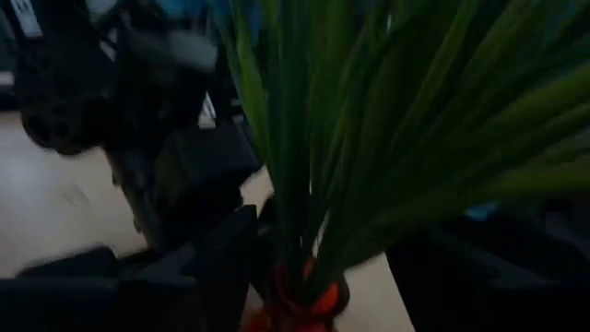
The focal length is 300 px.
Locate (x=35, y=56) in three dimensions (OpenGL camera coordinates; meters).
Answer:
(-0.181, 0.077, -0.205)

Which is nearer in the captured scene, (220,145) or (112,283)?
(112,283)

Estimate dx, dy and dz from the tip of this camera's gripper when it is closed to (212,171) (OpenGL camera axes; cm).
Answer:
(-5.6, 1.8, -5.3)

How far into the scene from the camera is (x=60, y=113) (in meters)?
0.20

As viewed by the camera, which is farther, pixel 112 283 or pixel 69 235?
pixel 69 235

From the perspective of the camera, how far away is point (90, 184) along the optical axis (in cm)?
32.8

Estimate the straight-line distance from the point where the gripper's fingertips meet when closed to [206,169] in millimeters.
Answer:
81

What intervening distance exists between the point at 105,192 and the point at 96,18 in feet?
0.59

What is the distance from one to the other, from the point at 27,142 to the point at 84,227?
0.20 metres

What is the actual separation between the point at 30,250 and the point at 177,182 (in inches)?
7.17

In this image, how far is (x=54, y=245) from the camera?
0.825ft

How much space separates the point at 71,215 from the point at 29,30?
0.17 metres

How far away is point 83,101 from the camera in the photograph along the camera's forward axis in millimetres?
197

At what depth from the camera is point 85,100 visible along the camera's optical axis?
19.8cm

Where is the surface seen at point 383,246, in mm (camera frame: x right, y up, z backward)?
(26, -24, -90)

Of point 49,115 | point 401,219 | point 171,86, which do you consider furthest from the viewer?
point 49,115

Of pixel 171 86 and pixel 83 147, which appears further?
pixel 83 147

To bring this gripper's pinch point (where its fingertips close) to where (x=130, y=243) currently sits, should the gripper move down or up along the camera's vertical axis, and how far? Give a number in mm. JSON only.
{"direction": "down", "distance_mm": 49}

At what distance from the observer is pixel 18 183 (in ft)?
1.01

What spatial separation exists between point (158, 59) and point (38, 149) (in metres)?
0.30

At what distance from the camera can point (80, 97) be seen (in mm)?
199

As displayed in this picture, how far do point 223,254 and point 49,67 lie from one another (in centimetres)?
22.1

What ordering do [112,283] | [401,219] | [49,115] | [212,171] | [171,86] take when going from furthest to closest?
[49,115], [171,86], [212,171], [401,219], [112,283]

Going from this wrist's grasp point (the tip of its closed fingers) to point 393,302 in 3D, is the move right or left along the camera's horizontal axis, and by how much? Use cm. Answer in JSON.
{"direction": "right", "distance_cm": 7.8}

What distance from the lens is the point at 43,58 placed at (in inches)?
8.00

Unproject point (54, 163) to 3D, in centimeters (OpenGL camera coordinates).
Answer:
(-28.5, 0.6, -34.8)

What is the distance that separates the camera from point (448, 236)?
0.255 ft
